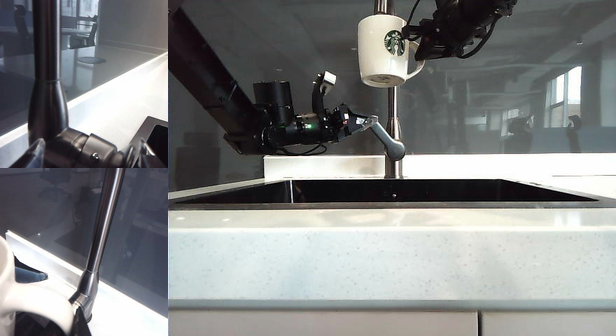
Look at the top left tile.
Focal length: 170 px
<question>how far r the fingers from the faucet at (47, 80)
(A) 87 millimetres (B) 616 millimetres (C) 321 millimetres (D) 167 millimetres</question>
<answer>A</answer>
